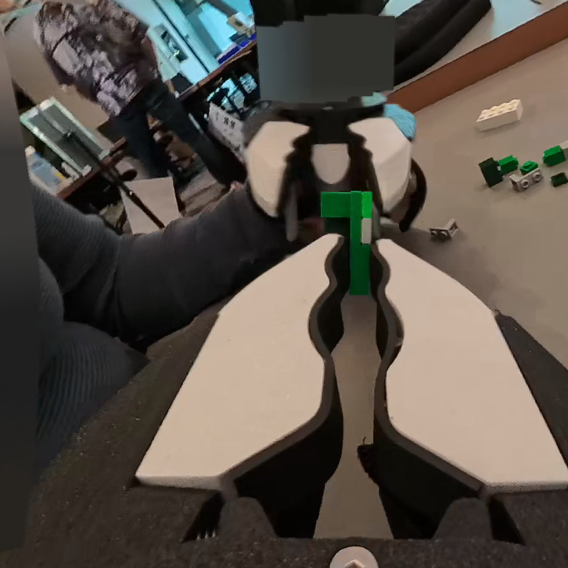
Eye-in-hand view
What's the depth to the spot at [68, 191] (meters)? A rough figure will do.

2.49 m.

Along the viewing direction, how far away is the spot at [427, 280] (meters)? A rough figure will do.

0.10 m.

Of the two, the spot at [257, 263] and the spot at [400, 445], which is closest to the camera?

The spot at [400, 445].

